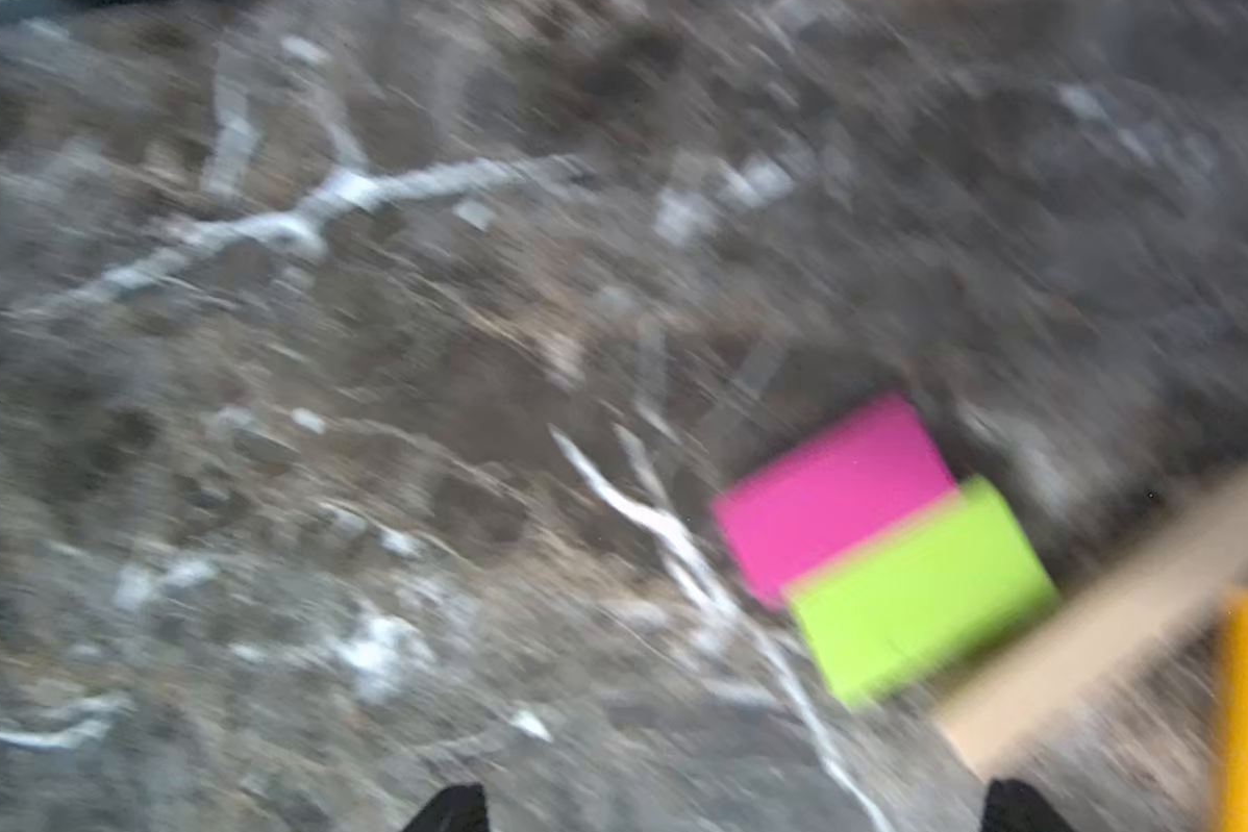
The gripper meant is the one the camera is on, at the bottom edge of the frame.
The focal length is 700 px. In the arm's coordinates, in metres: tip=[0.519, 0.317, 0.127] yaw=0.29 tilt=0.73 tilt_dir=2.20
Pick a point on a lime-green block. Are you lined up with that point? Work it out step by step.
Lime-green block: pixel (897, 608)
Going straight down, the gripper lands at: (836, 695)
Offset right in the picture ≈ 0.018 m
Offset up in the picture ≈ 0.023 m
Picture right, in the arm's axes = (cos(yaw), sin(yaw)) = (cos(0.29), sin(0.29)) = (0.958, 0.286)
Picture up, in the arm's axes = (-sin(yaw), cos(yaw)) = (-0.286, 0.958)
Move = offset right · picture right + offset up · picture up = 0.018 · (0.958, 0.286) + 0.023 · (-0.286, 0.958) = (0.011, 0.027) m
Target = tip + move = (0.519, 0.317) + (0.011, 0.027) = (0.530, 0.344) m
Distance to move = √(0.011² + 0.027²) = 0.029 m
Lined up (within 0.02 m)? 0.029 ≥ 0.02, so no
